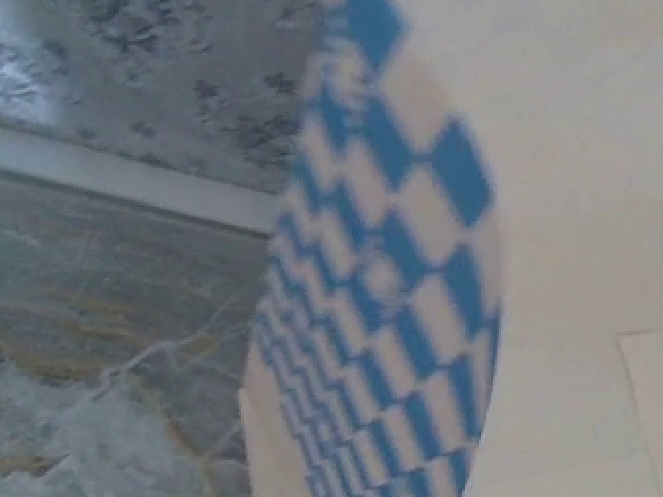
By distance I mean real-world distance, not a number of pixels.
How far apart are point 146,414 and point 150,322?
0.04 metres

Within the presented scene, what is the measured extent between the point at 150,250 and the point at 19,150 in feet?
0.25

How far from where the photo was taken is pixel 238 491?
33.9 cm

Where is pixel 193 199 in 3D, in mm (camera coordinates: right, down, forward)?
(-64, -23, 393)

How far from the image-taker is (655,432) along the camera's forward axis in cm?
36.6

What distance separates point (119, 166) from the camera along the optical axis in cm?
39.2

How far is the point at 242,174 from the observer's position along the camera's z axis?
399 mm

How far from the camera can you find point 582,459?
0.36 metres

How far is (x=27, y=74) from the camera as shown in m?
0.36

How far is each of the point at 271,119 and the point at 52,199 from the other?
0.11 meters

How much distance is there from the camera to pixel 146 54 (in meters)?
0.33

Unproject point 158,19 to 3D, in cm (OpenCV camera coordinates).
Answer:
(-6.2, -8.3, 30.6)

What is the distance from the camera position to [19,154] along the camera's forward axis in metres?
0.39

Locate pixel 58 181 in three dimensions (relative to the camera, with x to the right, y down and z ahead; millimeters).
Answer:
(-123, -30, 383)

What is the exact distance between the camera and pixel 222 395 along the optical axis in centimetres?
35.4
